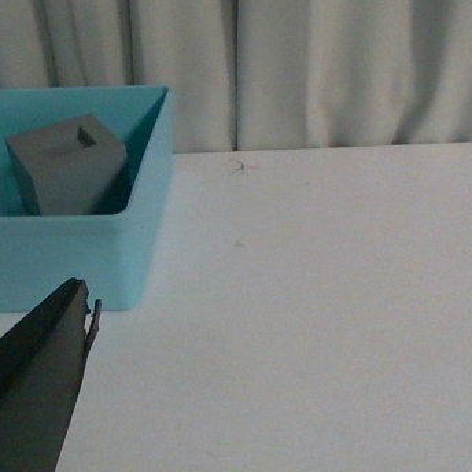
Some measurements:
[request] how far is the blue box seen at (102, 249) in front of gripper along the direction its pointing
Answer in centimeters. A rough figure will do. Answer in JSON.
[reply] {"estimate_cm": 24}
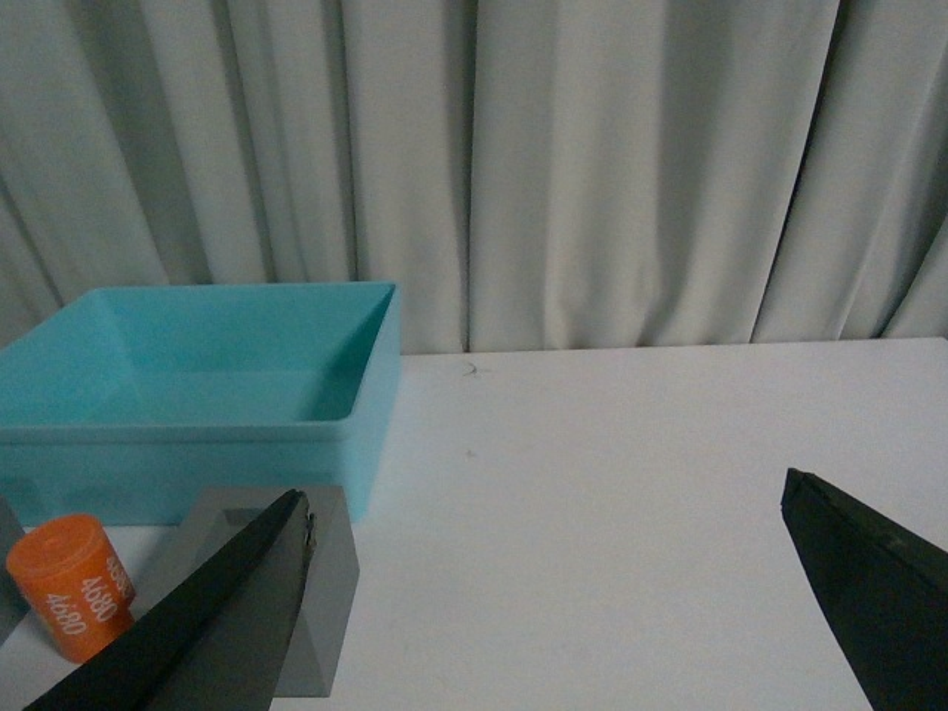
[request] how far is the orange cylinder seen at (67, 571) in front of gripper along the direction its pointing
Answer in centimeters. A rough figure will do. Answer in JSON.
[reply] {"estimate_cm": 14}
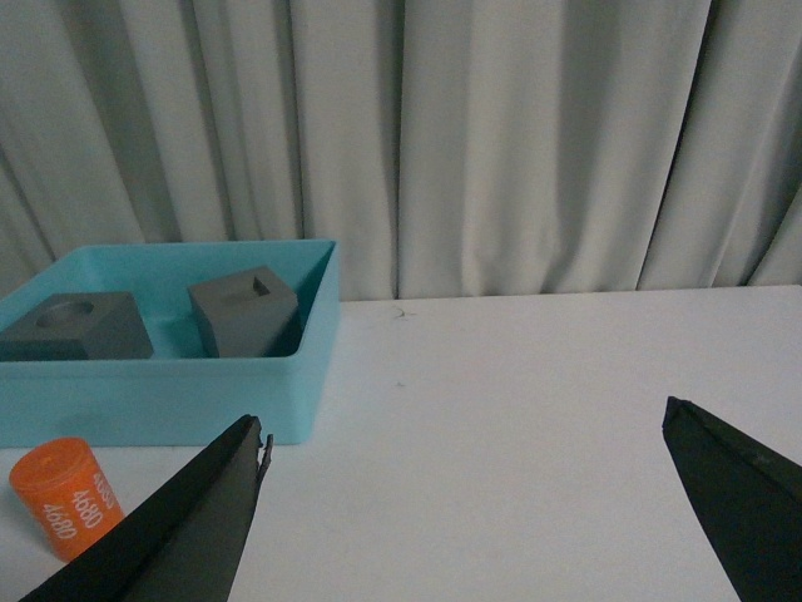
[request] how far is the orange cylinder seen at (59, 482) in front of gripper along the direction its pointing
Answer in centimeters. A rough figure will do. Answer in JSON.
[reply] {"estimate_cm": 14}
